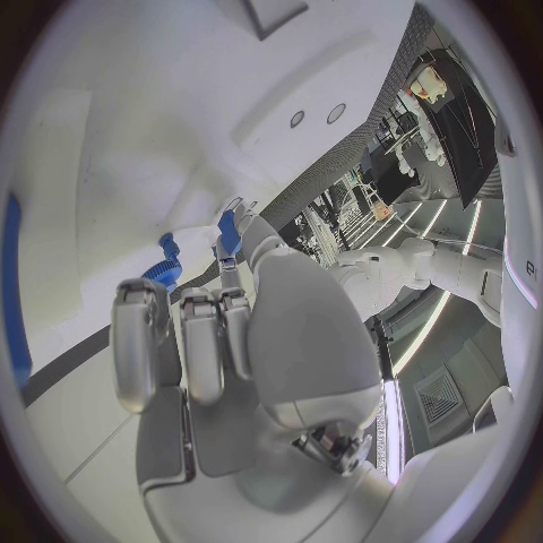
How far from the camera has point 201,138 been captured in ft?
0.210

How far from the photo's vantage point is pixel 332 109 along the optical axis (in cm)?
9.3

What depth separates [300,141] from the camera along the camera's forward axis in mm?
121

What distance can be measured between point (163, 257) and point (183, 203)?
0.223ft

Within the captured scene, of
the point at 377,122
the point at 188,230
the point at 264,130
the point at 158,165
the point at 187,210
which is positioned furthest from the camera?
the point at 377,122

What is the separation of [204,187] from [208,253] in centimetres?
15.7

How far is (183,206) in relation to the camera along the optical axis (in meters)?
0.100

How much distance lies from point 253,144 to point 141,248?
10.6 cm

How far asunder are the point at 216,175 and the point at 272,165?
0.198 ft

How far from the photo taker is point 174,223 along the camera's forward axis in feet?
0.356

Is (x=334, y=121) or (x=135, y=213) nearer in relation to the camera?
(x=135, y=213)

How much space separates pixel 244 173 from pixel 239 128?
1.77 inches

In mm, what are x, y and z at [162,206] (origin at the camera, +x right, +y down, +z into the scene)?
(-68, -34, 83)

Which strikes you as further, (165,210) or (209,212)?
(209,212)

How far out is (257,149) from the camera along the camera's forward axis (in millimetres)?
99

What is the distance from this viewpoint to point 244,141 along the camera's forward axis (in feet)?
0.280

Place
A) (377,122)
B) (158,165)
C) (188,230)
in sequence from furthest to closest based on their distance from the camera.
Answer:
(377,122) → (188,230) → (158,165)

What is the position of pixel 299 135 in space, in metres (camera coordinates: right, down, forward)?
(0.028, -0.093, 0.108)

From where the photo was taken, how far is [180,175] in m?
0.075

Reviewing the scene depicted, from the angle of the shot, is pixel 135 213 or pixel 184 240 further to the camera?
pixel 184 240

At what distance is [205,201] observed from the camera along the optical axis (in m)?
0.114

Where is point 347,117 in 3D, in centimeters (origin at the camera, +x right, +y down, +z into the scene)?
(8.7, -13.3, 11.8)

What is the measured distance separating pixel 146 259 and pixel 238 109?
0.408ft
